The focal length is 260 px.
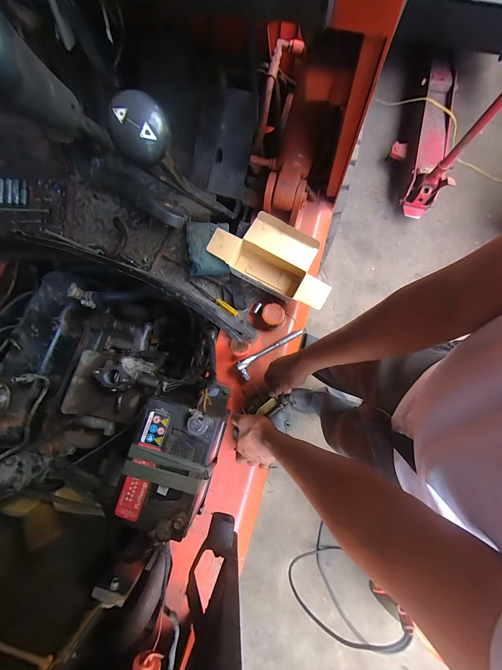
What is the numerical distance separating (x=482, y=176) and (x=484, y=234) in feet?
1.22

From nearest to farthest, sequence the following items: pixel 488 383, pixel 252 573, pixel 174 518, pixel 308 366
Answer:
pixel 488 383
pixel 174 518
pixel 308 366
pixel 252 573

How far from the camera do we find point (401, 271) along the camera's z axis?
1383 mm

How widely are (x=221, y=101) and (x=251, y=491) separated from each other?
911 millimetres

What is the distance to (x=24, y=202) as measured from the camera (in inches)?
27.52

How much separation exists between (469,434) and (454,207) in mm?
1827

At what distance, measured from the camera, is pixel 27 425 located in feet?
1.61

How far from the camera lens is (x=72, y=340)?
57.1cm

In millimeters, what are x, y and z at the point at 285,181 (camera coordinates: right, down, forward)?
(79, -353, 586)

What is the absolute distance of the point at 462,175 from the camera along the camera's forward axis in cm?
150.9

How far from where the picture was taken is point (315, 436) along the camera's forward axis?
1210mm

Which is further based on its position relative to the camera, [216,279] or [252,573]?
[252,573]

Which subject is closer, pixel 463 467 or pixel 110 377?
pixel 463 467

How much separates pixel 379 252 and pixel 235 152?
41.40 inches

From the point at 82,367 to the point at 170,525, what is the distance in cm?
37.1

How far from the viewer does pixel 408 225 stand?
1449 mm

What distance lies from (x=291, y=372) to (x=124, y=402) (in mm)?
395

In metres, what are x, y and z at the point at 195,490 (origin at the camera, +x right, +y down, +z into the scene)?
(-0.084, 0.237, 0.389)

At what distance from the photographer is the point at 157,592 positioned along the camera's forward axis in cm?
53.6

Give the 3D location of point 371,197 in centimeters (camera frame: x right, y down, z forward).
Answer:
(70.6, -80.9, 149.9)

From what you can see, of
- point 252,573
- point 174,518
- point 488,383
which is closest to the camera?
point 488,383

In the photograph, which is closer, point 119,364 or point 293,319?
point 119,364

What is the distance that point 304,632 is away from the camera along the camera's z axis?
1.11 m
